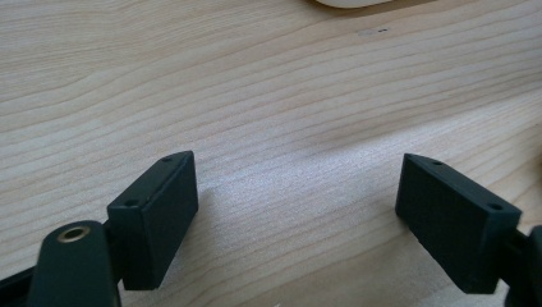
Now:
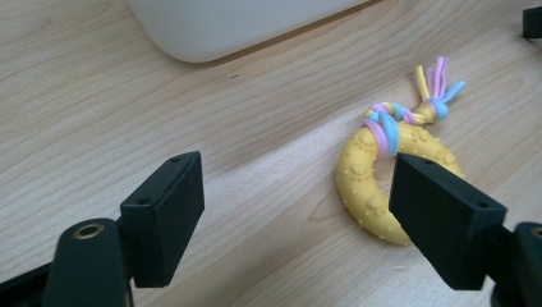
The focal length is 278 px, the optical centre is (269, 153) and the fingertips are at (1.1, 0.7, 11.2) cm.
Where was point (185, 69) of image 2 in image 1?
[324, 16]
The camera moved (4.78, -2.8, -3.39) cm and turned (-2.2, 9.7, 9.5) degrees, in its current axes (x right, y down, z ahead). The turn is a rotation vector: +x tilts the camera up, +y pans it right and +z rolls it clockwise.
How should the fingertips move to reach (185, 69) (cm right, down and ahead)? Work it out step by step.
In image 1: (324, 16)
Lens distortion: small
With the camera's turn undone = (324, 16) rotated by (2.2, -9.7, -9.5) degrees = (253, 1)
Parallax in x = 253 - 185 = 68 px
Pixels from centre = 253 - 269 = -16 px
Depth = (focal length * move right - pixels from centre * move ahead) / parallax = (278 * 4.78 - (-16) * (-3.39)) / 68 = (1328.84 - 54.24) / 68 = 1274.6 / 68 = 18.7 cm
Right of the camera = (x - centre x) * depth / focal length = (185 - 269) * 18.7 / 278 = -5.7 cm
Down from the camera = (y - centre y) * depth / focal length = (69 - 153) * 18.7 / 278 = -5.7 cm
Offset = (right, down, depth) - fingertips = (-5.7, -5.7, 18.7) - (1.1, 0.7, 11.2) = (-6.8, -6.4, 7.5) cm
Between the fingers? no
